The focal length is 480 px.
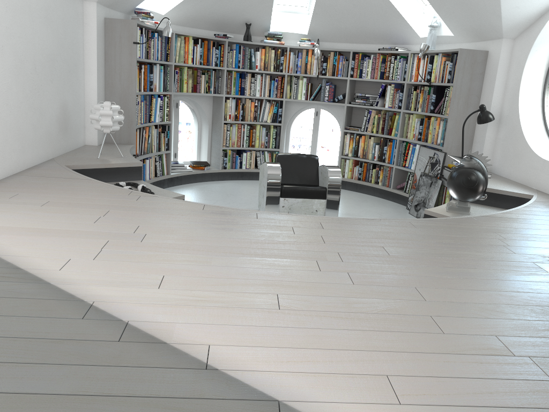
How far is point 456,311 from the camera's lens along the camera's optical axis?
1.88 metres

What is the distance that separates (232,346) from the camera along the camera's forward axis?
1.51 metres

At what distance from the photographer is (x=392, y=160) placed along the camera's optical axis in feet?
22.0

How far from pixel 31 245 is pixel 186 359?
120 centimetres

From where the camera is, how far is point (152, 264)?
2111 mm

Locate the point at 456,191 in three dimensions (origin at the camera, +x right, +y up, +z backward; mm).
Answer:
(1569, 4, -4097)

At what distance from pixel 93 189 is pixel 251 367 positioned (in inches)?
90.9

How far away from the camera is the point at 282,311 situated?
1771 millimetres

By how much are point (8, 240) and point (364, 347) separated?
1735 mm

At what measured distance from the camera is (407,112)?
652 centimetres

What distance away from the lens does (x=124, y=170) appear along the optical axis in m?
4.36

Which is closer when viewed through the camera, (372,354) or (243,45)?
(372,354)

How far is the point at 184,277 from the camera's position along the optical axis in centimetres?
200

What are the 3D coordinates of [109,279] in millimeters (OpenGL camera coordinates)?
(-666, -356, -1921)

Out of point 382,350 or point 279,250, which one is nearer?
point 382,350

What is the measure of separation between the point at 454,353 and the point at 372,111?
5.61m

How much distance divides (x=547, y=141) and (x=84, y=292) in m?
4.75

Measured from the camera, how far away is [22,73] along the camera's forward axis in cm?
363

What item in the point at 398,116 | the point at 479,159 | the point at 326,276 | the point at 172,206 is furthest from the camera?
the point at 398,116

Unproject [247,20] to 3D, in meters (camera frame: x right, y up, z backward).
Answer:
(-0.38, 2.47, -6.85)

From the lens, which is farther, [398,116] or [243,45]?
[243,45]

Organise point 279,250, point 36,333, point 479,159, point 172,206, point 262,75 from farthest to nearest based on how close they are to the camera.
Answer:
1. point 262,75
2. point 479,159
3. point 172,206
4. point 279,250
5. point 36,333

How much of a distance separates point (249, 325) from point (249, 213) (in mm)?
1425
